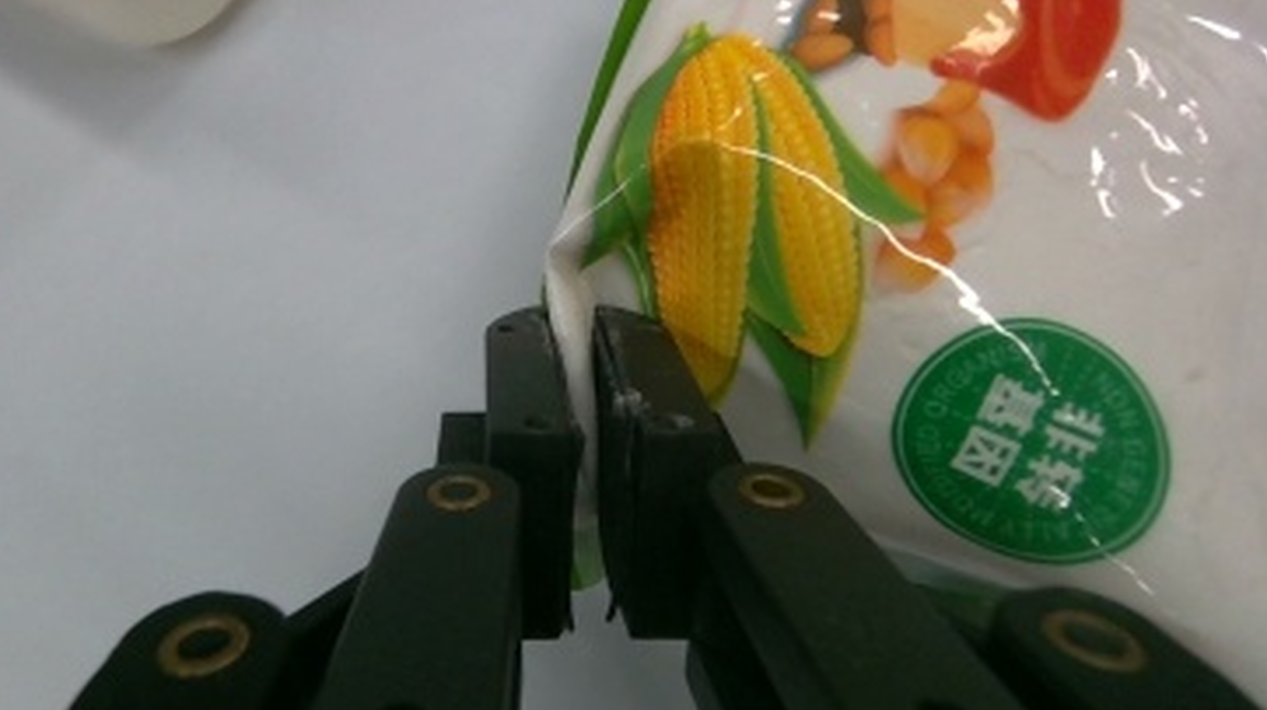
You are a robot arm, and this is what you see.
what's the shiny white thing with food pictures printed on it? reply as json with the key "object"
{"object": "plastic food bag"}
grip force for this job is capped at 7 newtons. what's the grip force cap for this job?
the grip force is capped at 7 newtons.
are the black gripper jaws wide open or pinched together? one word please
pinched
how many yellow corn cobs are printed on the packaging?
there are two corn cobs printed on it.
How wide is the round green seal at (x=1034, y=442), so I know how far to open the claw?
30 mm
